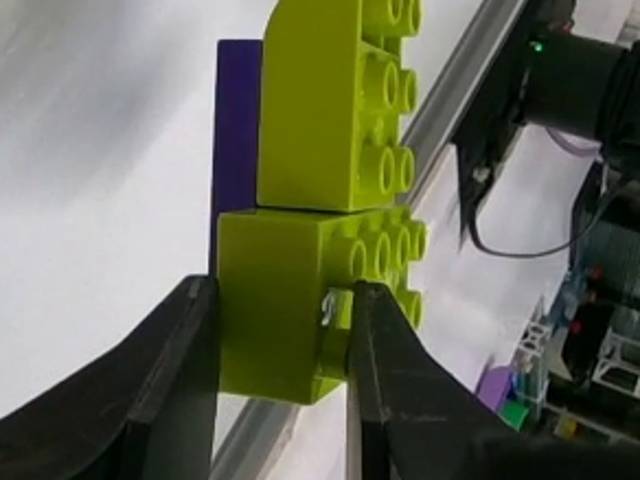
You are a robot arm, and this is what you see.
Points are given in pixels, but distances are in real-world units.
Operator: Distance between pixel (500, 174) and pixel (231, 270) please
Robot: 49.6 cm.
Operator: I'd like the distance from the camera to pixel (143, 255).
Robot: 27.4 cm.
Operator: Less than 7 cm from the camera: is that where pixel (231, 270) is? Return a boolean.
Robot: False
Operator: what depth is pixel (220, 178) at
Robot: 16.6 cm.
Operator: How far away does pixel (237, 222) sit from the point where this was shot?
Robot: 14.8 cm.
Operator: What's the depth to pixel (277, 340)?
Robot: 14.7 cm.
Operator: How far off is pixel (277, 23) from whoever took this picture?
Robot: 15.8 cm.
